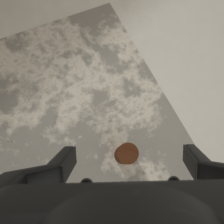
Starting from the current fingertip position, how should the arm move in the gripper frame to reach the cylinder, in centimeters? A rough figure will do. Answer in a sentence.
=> It's 0 centimetres left, 3 centimetres down and 7 centimetres forward.
